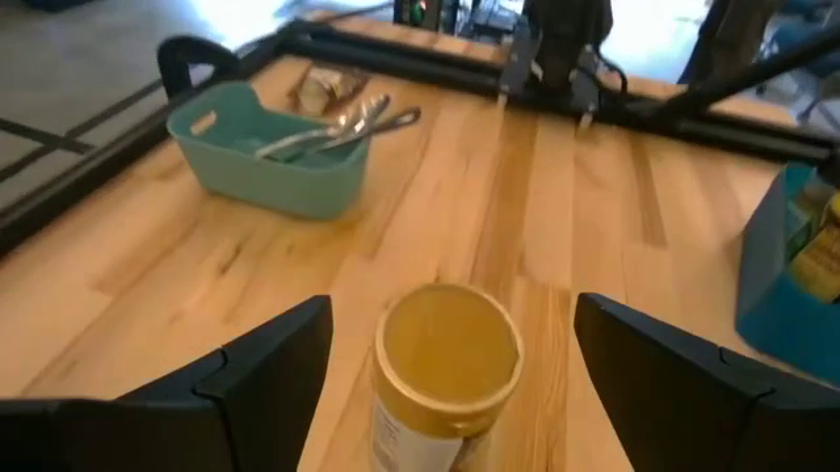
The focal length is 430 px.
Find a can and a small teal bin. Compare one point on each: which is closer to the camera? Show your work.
Can: at (448, 346), depth ≈ 18.2 cm
Small teal bin: at (307, 188), depth ≈ 32.3 cm
Compare the depths: 18.2 < 32.3
Answer: can
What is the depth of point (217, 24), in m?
2.754
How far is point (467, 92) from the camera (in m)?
0.557
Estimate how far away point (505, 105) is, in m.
0.544
